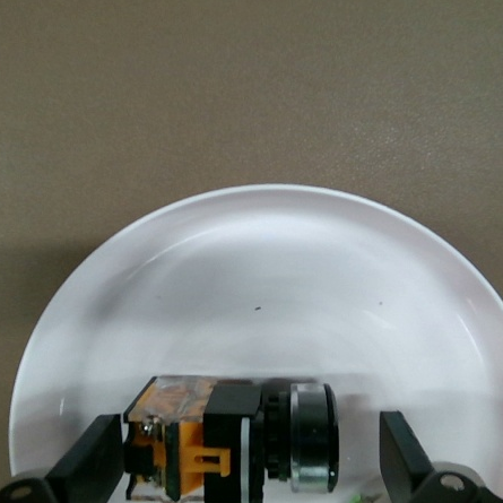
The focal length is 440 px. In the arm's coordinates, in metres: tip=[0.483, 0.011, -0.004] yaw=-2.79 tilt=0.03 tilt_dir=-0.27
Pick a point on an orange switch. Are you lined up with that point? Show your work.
Orange switch: pixel (231, 441)
Where the gripper would land: (250, 420)
Error right in the picture ≈ -0.003 m
Error up in the picture ≈ 0.007 m (measured in the arm's xy plane; from this camera angle, the point appears below the landing spot)
Picture right, in the arm's axes = (cos(yaw), sin(yaw)) = (cos(-2.79), sin(-2.79)) = (-0.939, -0.344)
Picture up, in the arm's axes = (-sin(yaw), cos(yaw)) = (0.344, -0.939)
Move = error right × picture right + error up × picture up = -0.003 × (-0.939, -0.344) + 0.007 × (0.344, -0.939) = (0.005, -0.006) m
New position = tip + move = (0.483, 0.011) + (0.005, -0.006) = (0.488, 0.005) m
Length of the move = √(0.005² + (-0.006)²) = 0.008 m
Lined up (within 0.02 m)? 0.008 < 0.02, so yes
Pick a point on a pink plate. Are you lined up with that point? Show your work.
Pink plate: pixel (277, 270)
Where the gripper would land: (250, 420)
Error right in the picture ≈ 0.011 m
Error up in the picture ≈ 0.057 m
Picture right, in the arm's axes = (cos(yaw), sin(yaw)) = (cos(-2.79), sin(-2.79)) = (-0.939, -0.344)
Picture up, in the arm's axes = (-sin(yaw), cos(yaw)) = (0.344, -0.939)
Move = error right × picture right + error up × picture up = 0.011 × (-0.939, -0.344) + 0.057 × (0.344, -0.939) = (0.009, -0.057) m
New position = tip + move = (0.483, 0.011) + (0.009, -0.057) = (0.492, -0.046) m
Length of the move = √(0.009² + (-0.057)²) = 0.058 m
Lined up (within 0.02 m)? 0.058 ≥ 0.02, so no
